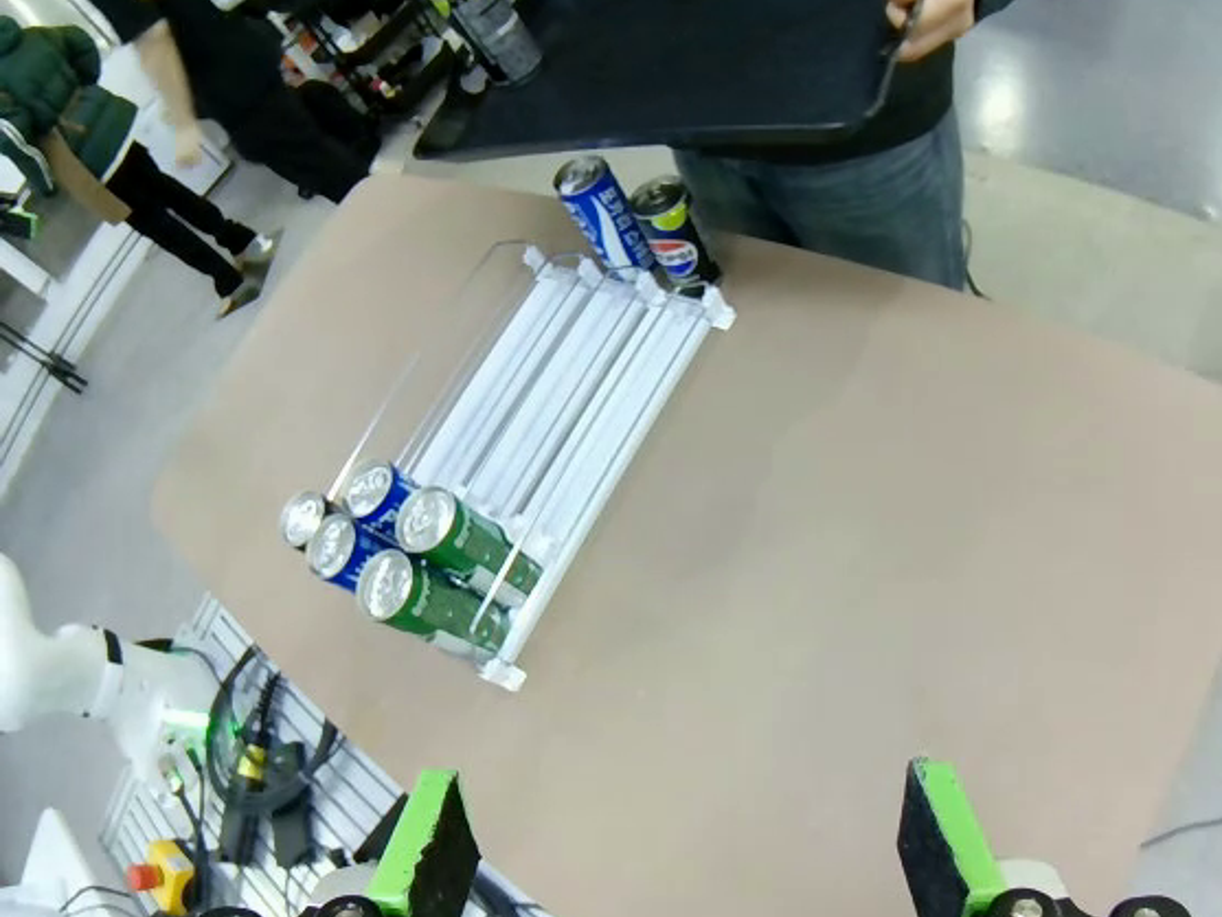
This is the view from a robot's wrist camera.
(1) Would it be wrong to say the green can at (402,593) is in the left half of the picture?
Solution: No
(2) After rotating the image a quarter turn to the left, would the Pepsi can at (661,202) sit above or below the green can at (402,593)?
Solution: Above
